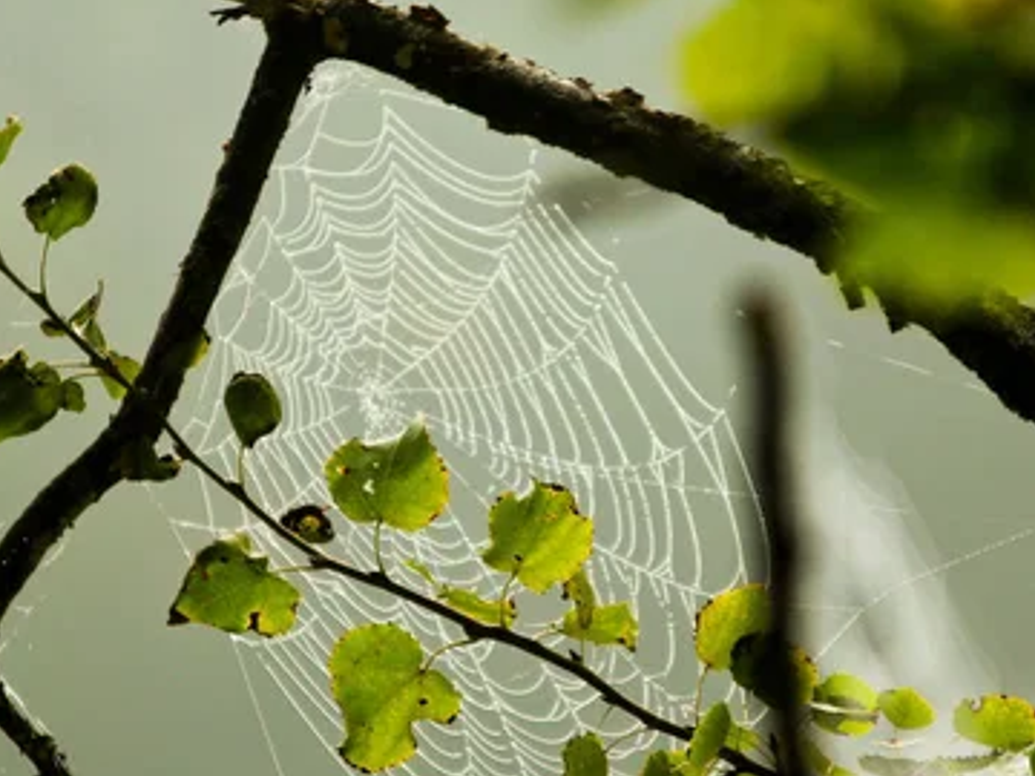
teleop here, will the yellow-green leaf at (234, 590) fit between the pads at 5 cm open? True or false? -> True
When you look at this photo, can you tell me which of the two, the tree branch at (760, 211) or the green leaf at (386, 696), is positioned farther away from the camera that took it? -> The tree branch
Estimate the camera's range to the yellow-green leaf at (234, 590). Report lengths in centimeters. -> 56.9 cm
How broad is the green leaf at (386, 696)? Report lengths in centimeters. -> 4.4 cm
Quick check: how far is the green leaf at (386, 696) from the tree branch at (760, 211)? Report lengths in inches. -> 9.4 in
